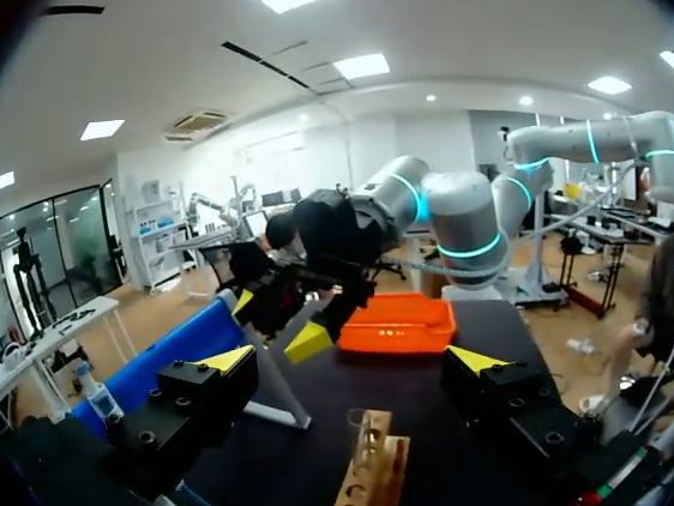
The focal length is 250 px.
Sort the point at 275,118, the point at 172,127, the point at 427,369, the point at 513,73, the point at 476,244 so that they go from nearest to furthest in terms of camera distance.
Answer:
1. the point at 476,244
2. the point at 427,369
3. the point at 513,73
4. the point at 172,127
5. the point at 275,118

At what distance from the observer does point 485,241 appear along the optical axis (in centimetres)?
30.9

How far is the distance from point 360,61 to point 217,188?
170.48 inches

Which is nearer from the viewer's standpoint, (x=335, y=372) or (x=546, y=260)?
(x=335, y=372)

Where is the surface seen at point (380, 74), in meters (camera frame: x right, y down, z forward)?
(0.570, -2.453, 2.839)

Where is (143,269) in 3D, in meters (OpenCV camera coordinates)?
(-3.362, 0.261, 3.472)

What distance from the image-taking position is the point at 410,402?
0.408m

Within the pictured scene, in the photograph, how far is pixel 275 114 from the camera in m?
3.730

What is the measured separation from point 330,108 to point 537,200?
11.791 ft

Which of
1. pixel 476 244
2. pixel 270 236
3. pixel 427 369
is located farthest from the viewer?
pixel 270 236

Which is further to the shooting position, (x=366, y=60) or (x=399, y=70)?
(x=399, y=70)

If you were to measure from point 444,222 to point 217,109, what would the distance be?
398.3 cm

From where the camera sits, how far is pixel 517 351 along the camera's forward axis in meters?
0.454

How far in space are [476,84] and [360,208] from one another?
13.079ft

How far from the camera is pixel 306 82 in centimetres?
285.9

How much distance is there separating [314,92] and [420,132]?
2.437 m

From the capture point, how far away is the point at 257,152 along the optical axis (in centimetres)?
580.6

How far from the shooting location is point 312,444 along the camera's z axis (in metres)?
0.345

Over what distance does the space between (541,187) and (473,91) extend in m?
3.950

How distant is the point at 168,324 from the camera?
234.9 centimetres

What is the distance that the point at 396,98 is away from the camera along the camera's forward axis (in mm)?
3672

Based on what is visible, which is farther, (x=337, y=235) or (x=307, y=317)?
(x=307, y=317)

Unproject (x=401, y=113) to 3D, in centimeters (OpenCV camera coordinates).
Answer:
(130.1, -291.3, 460.4)
